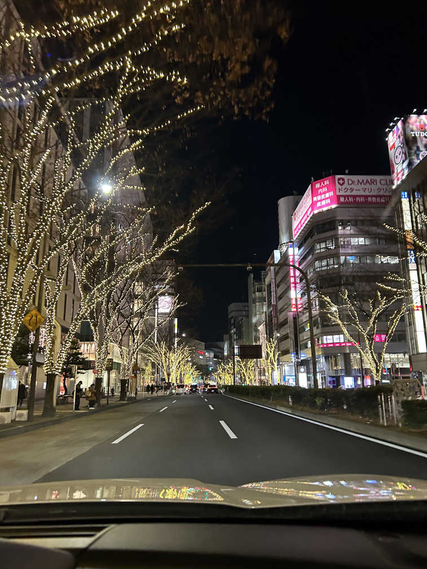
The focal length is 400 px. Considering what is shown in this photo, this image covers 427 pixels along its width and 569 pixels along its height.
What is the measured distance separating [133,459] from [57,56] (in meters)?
9.12

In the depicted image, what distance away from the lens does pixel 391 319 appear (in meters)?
30.8

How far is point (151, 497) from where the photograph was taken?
2.59 meters

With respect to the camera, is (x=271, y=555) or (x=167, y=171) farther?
(x=167, y=171)

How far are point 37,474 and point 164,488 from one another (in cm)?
482

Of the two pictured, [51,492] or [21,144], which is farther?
[21,144]

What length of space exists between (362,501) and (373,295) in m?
27.1

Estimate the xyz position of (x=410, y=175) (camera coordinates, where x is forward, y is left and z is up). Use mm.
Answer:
(42061, -20512, 11416)

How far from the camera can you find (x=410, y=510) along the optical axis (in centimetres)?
229

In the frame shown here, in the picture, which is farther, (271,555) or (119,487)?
(119,487)

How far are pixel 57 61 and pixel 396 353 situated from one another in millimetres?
63514

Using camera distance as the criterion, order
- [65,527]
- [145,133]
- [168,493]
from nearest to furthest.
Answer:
[65,527] → [168,493] → [145,133]

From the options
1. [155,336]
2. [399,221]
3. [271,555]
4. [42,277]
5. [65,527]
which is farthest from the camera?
[155,336]

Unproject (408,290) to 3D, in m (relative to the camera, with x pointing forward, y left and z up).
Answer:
(21.30, -10.22, -0.32)

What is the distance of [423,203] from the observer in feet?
129

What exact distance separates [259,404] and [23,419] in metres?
16.2

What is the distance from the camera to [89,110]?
63.6 feet

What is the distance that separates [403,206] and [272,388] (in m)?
27.1

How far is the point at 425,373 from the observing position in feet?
134

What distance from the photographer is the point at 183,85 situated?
1033cm

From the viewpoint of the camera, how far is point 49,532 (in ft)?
7.21

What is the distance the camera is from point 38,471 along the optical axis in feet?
22.5

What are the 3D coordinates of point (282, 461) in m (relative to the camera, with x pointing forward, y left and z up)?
(7.39, -1.25, -3.20)
